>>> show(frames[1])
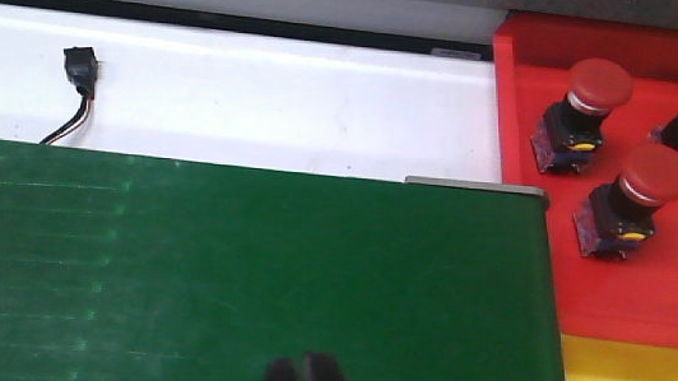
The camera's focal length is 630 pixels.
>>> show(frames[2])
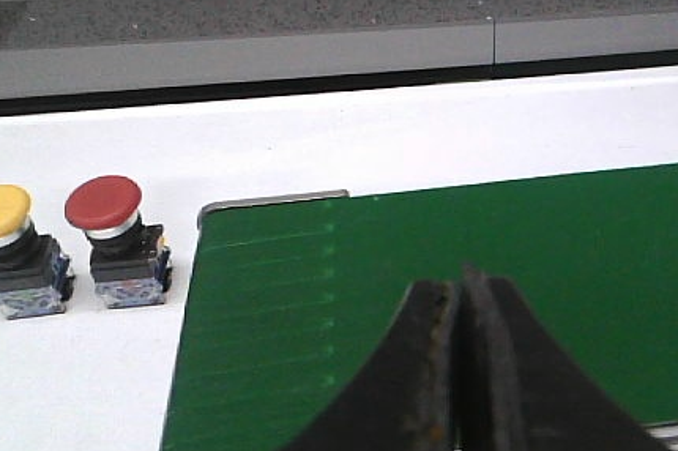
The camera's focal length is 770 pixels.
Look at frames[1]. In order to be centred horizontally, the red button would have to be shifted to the left.
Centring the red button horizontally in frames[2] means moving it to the right.
